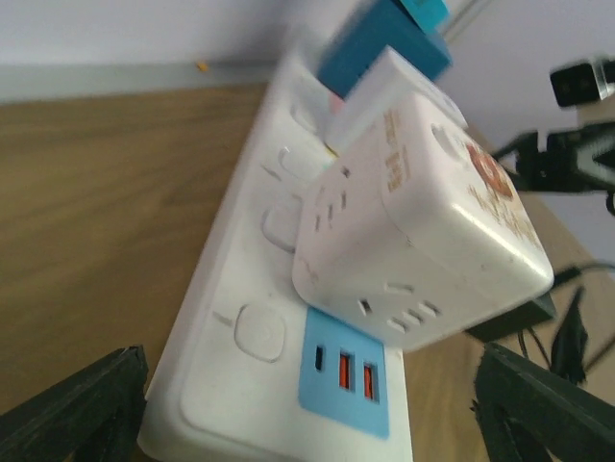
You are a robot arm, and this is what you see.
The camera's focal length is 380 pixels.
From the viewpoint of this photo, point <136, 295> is 12 cm away.
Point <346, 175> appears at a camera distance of 13 cm.
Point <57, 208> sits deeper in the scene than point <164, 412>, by 4 cm.
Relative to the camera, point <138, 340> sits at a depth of 11 cm.
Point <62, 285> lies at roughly 11 cm from the camera.
